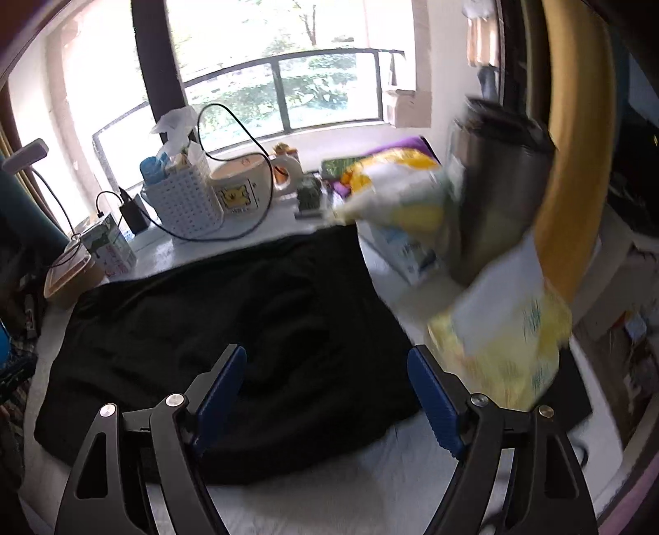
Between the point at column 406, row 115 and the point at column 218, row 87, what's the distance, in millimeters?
Roughly 1444 mm.
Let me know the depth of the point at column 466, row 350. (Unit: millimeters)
The camera is 134 mm from the point at column 466, row 350.
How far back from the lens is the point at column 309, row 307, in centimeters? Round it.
Looks like 20 cm.
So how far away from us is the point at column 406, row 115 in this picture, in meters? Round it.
1.62 m or so.
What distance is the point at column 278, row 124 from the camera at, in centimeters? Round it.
166 cm, roughly.
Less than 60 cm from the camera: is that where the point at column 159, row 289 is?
yes
